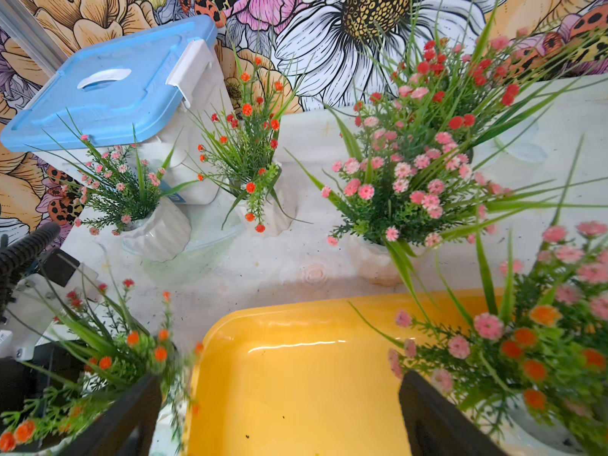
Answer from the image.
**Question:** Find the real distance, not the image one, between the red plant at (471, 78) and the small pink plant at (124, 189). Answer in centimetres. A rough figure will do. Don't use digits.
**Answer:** thirty-eight centimetres

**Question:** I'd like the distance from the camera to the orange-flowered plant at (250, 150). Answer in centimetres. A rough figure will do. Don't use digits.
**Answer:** twenty-eight centimetres

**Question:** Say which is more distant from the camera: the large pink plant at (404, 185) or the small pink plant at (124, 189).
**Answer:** the small pink plant

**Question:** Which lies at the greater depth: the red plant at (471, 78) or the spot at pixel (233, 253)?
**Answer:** the spot at pixel (233, 253)

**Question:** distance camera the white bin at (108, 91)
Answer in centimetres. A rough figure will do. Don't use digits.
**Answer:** thirty-four centimetres

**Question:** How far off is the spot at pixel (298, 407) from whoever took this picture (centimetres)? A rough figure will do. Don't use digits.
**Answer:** twenty-seven centimetres

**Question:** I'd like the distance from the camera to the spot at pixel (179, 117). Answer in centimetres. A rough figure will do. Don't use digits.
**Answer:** thirty-two centimetres

